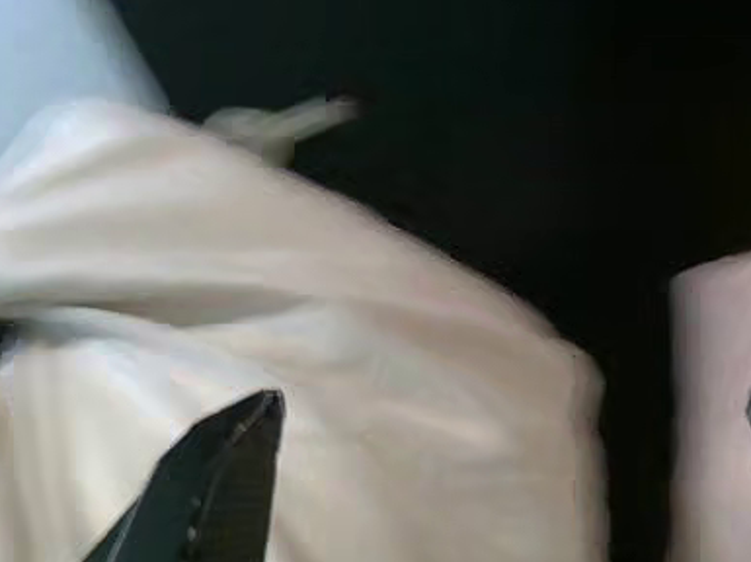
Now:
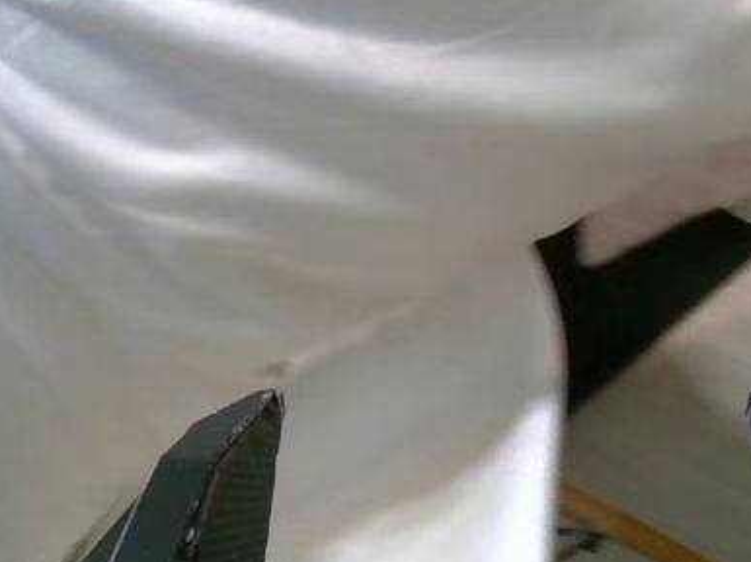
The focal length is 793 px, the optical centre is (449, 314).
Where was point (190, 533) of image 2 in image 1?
on the gripper
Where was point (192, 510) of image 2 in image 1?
on the gripper
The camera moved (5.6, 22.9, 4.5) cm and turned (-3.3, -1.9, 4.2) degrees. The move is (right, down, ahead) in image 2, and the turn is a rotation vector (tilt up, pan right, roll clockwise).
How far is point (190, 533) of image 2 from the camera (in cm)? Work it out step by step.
Match in image 1: it moves with the camera, so can't triangulate
Estimated depth ≈ 7.7 cm
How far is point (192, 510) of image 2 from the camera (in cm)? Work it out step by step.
Match in image 1: it moves with the camera, so can't triangulate
Estimated depth ≈ 7.9 cm
